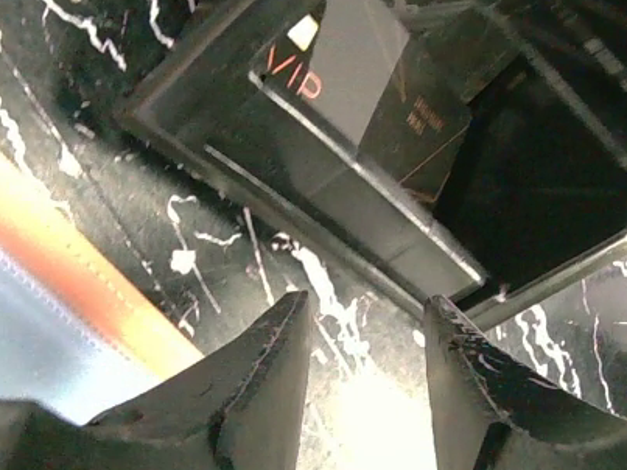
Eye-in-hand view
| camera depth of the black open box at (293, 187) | 14.6 cm |
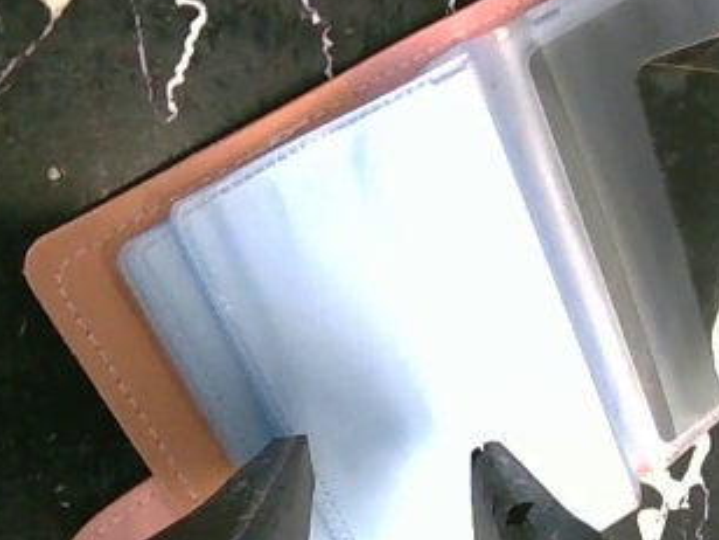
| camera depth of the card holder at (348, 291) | 15.1 cm |
